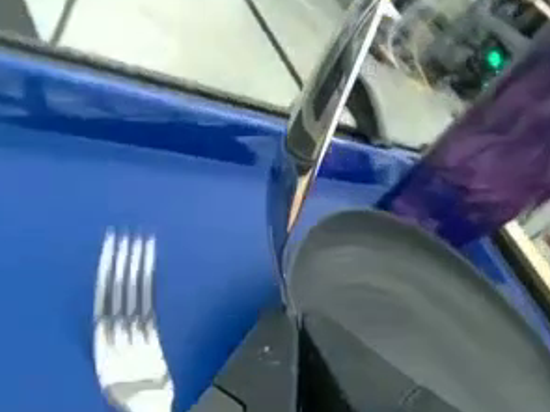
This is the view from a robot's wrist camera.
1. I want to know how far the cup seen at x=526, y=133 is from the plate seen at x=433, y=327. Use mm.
130 mm
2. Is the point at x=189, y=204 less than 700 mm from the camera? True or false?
true
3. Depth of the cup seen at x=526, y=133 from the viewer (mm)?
372 mm
